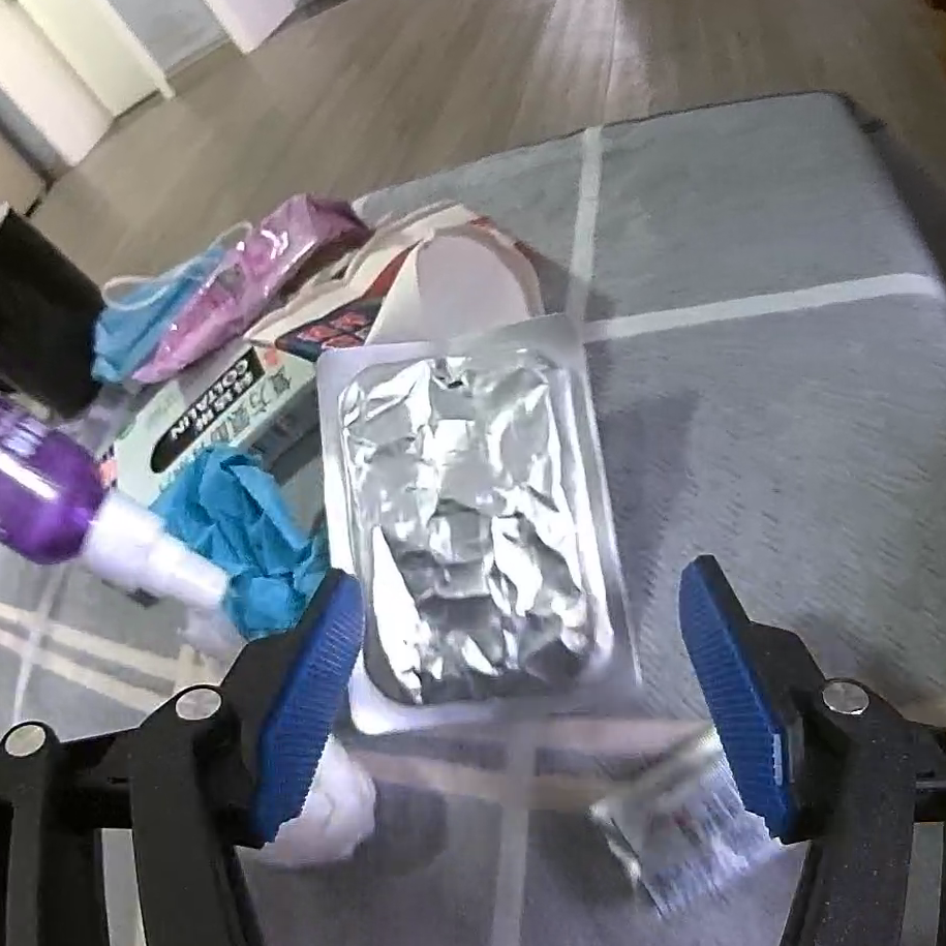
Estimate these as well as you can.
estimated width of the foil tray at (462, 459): 0.07 m
